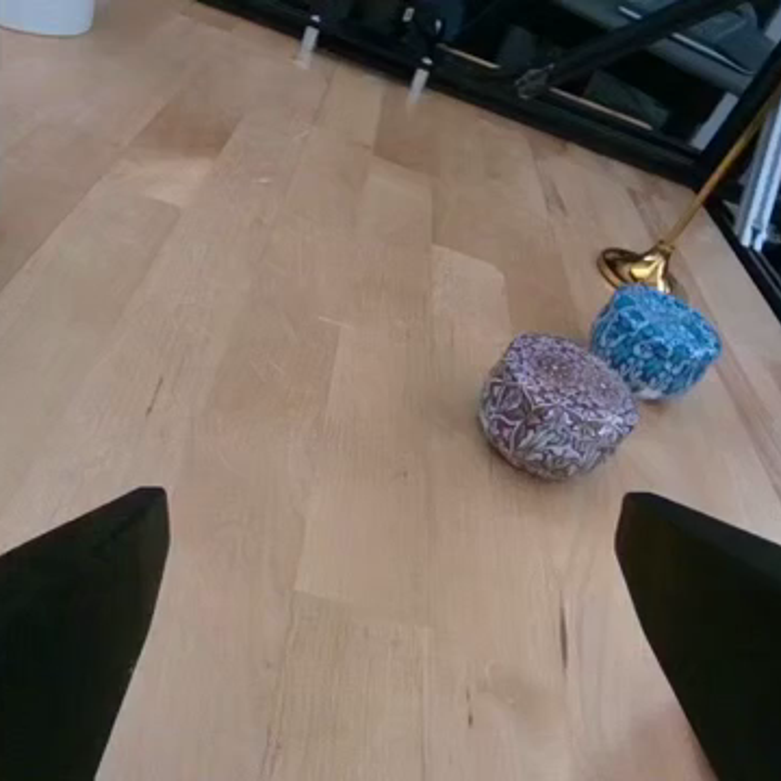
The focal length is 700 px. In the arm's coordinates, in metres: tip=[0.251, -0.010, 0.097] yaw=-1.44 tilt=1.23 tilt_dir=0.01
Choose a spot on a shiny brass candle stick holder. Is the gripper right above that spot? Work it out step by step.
Shiny brass candle stick holder: at (630, 267)
Spot straight below the gripper: below the image
Error right in the image ≈ 0.244 m
Error up in the image ≈ 0.363 m
Image right, in the arm's axes = (cos(yaw), sin(yaw)) = (cos(-1.44), sin(-1.44)) = (0.130, -0.991)
Image up, in the arm's axes = (-sin(yaw), cos(yaw)) = (0.991, 0.130)
Move = error right * image right + error up * image up = 0.244 * (0.130, -0.991) + 0.363 * (0.991, 0.130) = (0.391, -0.195) m
Goal = tip + move = (0.251, -0.010) + (0.391, -0.195) = (0.642, -0.205) m
Distance to move = sqrt(0.391^2 + (-0.195)^2) = 0.437 m
Lined up (within 0.02 m)? 0.437 >= 0.02, so no
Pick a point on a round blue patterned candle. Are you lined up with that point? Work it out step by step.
Round blue patterned candle: at (654, 337)
Spot straight below the gripper: below the image
Error right in the image ≈ 0.193 m
Error up in the image ≈ 0.229 m
Image right, in the arm's axes = (cos(yaw), sin(yaw)) = (cos(-1.44), sin(-1.44)) = (0.130, -0.991)
Image up, in the arm's axes = (-sin(yaw), cos(yaw)) = (0.991, 0.130)
Move = error right * image right + error up * image up = 0.193 * (0.130, -0.991) + 0.229 * (0.991, 0.130) = (0.252, -0.161) m
Goal = tip + move = (0.251, -0.010) + (0.252, -0.161) = (0.503, -0.171) m
Distance to move = sqrt(0.252^2 + (-0.161)^2) = 0.299 m
Lined up (within 0.02 m)? 0.299 >= 0.02, so no
